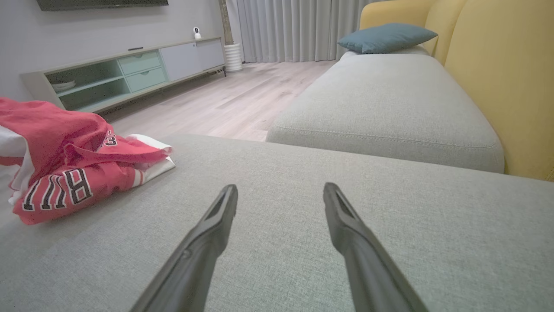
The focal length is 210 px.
camera distance pixel column 278, row 90 minus pixel column 469, row 154: 172.2 centimeters
depth of pixel column 435, row 33: 126.5 centimeters
pixel column 365, row 145 depth from viewpoint: 49.1 centimeters
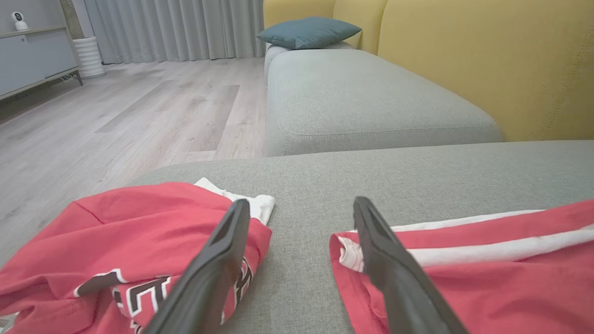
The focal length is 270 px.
camera distance pixel column 187, row 59 minus pixel column 108, row 157: 223.5 centimeters
depth of pixel column 40, row 68: 200.3 centimeters
pixel column 47, row 281 depth from viewpoint: 16.0 centimeters
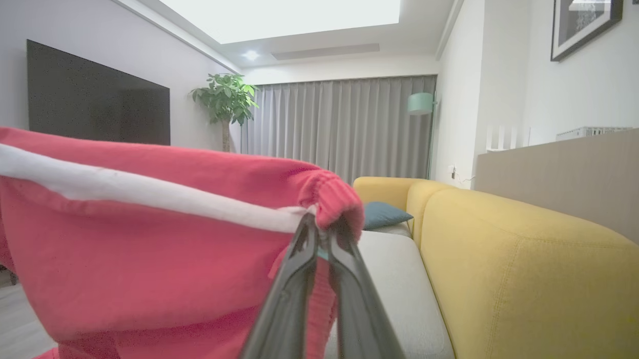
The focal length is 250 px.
depth of pixel column 492, row 206: 74.9 centimeters
pixel column 132, row 231 depth from viewpoint: 11.7 centimeters
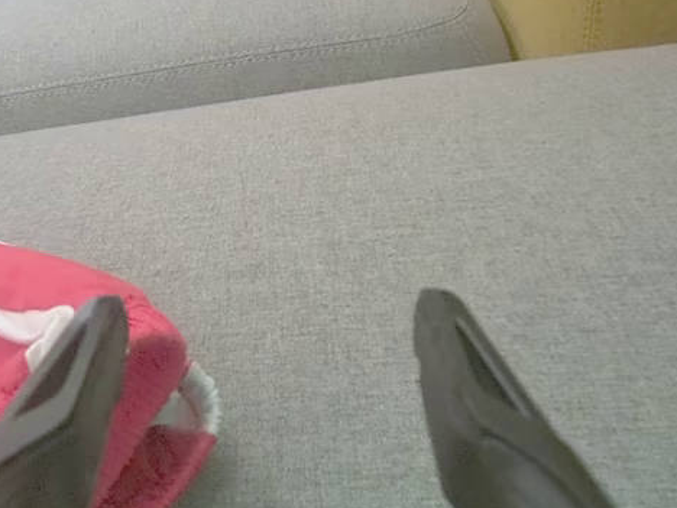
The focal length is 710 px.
depth of pixel column 178, row 96: 56.0 centimeters
pixel column 645, row 158 depth from viewpoint: 29.4 centimeters
